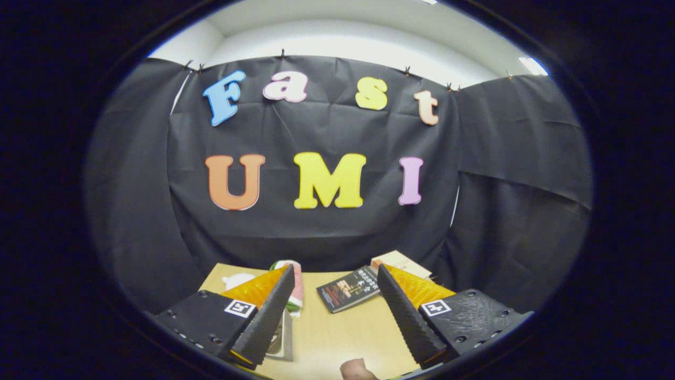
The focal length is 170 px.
What is the Euclidean distance between the light-coloured book at <401, 263> and the dark book at <348, 290>?
27.1cm.
Compute the depth difference, pixel <385, 172> minus the light-coloured book at <401, 263>.
23.0cm.
How far is the dark book at <348, 290> from me, looking through this camera?
57.1cm.
